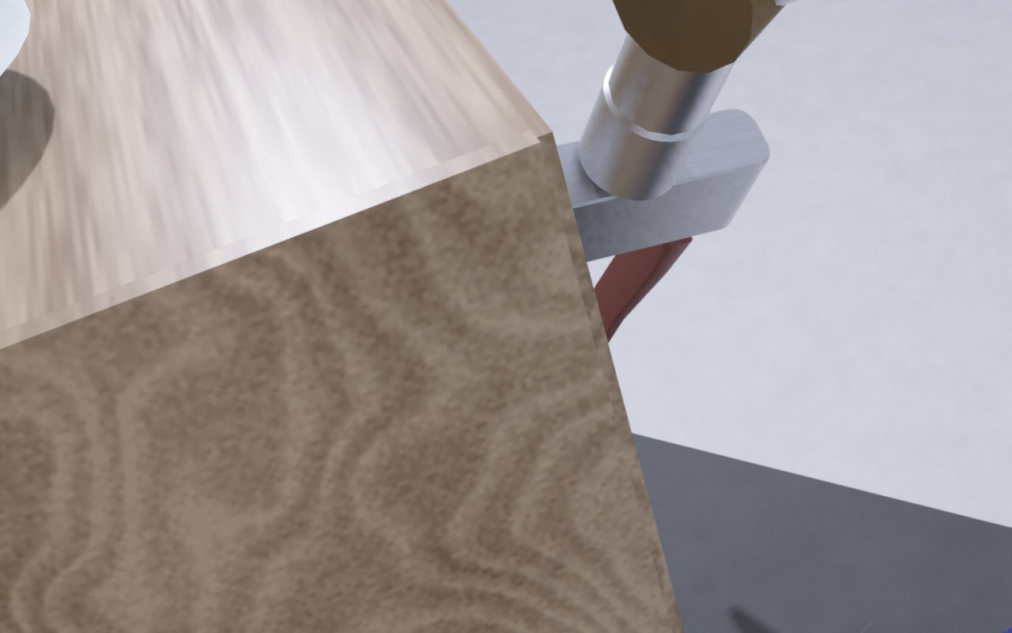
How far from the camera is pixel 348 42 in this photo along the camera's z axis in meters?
0.343

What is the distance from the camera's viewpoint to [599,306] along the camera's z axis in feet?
2.342

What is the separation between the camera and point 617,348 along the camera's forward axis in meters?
2.156

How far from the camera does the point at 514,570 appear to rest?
33.6cm

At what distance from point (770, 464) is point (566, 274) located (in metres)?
1.630

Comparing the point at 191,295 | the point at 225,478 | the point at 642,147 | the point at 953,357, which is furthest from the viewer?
the point at 953,357

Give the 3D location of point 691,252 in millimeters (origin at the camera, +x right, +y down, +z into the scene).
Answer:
(294, -101, 2305)

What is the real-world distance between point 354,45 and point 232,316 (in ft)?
0.293

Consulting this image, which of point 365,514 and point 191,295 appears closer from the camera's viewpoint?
point 191,295

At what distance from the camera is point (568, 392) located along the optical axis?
0.314 m

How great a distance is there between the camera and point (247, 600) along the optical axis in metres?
0.317

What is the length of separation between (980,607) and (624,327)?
1496 mm

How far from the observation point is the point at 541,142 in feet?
0.934

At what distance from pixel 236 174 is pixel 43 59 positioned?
11.1 centimetres

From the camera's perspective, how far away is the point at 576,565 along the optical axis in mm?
341

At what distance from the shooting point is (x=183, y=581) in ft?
1.014

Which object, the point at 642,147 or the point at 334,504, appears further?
the point at 642,147

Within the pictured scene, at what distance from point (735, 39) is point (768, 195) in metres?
1.941

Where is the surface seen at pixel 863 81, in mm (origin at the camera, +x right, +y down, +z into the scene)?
(638, -418, 2594)

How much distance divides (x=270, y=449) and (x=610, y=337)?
43.3cm

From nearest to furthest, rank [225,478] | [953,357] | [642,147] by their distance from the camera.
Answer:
[225,478] → [642,147] → [953,357]

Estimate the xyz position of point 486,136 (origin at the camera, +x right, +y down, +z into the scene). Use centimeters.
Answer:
(-0.4, -3.6, 28.9)

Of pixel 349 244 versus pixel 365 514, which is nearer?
pixel 349 244
